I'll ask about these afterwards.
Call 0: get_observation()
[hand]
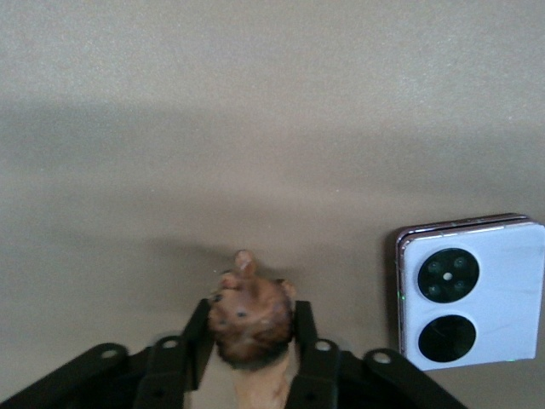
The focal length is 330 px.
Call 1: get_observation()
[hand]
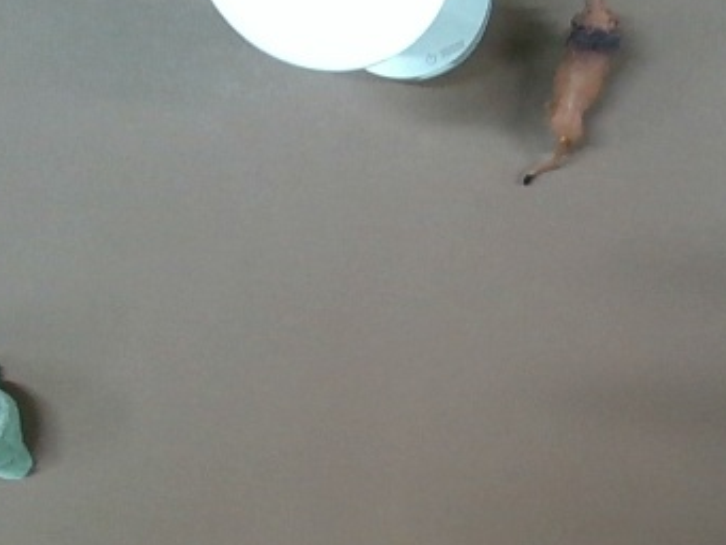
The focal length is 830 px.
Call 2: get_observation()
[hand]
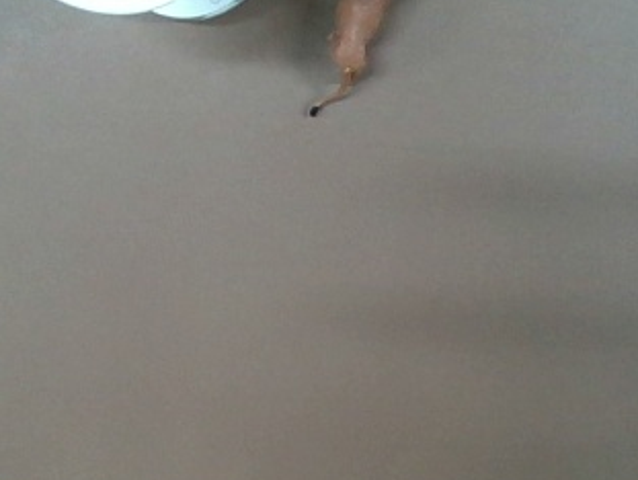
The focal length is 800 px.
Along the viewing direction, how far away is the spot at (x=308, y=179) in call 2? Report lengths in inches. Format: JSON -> {"answer_in": 23.9}
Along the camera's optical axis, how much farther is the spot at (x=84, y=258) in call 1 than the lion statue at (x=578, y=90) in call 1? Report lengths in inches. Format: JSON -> {"answer_in": 5.3}
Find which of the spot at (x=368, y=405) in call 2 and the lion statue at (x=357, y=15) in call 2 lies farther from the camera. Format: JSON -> {"answer": "spot at (x=368, y=405) in call 2"}
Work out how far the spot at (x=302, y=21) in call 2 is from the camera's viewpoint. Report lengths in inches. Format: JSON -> {"answer_in": 23.0}
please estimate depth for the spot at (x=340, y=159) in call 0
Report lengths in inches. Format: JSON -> {"answer_in": 6.6}
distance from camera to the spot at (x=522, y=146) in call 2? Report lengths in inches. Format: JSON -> {"answer_in": 24.0}
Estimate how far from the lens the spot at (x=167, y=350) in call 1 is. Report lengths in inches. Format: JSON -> {"answer_in": 26.2}
